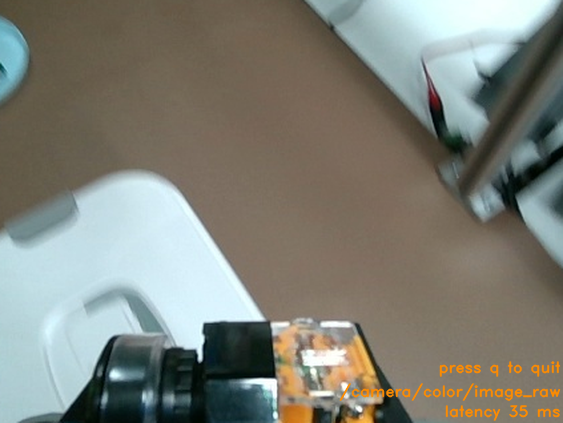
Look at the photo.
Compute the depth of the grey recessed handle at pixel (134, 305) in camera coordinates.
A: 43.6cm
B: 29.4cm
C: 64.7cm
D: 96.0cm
A
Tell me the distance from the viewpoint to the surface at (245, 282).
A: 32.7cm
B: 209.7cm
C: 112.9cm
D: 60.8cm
D
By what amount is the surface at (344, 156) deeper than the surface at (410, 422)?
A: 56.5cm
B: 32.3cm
A
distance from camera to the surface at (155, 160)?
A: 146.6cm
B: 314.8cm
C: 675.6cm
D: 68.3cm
D
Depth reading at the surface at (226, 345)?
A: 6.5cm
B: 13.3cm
B
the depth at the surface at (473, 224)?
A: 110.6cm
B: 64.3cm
B
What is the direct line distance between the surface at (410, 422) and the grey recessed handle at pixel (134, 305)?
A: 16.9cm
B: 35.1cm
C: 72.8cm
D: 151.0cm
B
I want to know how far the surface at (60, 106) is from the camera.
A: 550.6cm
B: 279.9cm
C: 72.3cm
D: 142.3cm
C
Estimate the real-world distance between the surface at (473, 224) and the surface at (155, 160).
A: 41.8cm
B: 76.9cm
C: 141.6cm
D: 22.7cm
A
